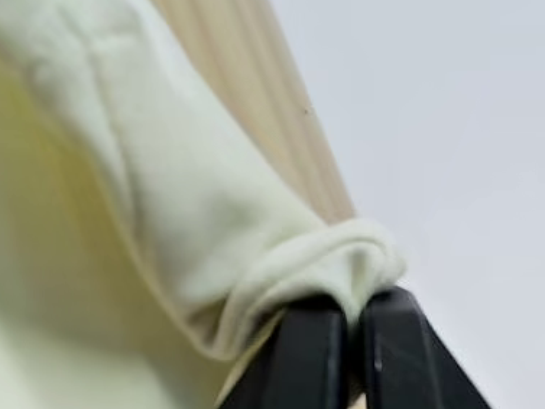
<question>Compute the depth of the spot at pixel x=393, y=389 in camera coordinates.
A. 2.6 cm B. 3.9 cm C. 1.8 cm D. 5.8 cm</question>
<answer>D. 5.8 cm</answer>
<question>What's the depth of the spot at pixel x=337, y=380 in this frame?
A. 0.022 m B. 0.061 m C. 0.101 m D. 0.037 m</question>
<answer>B. 0.061 m</answer>
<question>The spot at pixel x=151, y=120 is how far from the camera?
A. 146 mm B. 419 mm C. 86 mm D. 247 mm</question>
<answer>C. 86 mm</answer>
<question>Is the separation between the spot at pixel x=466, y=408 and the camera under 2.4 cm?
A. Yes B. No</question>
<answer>B. No</answer>
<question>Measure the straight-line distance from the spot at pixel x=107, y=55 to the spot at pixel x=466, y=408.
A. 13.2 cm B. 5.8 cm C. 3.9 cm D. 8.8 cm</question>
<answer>D. 8.8 cm</answer>
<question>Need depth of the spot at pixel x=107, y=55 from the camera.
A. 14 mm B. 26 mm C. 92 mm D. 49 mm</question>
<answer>C. 92 mm</answer>
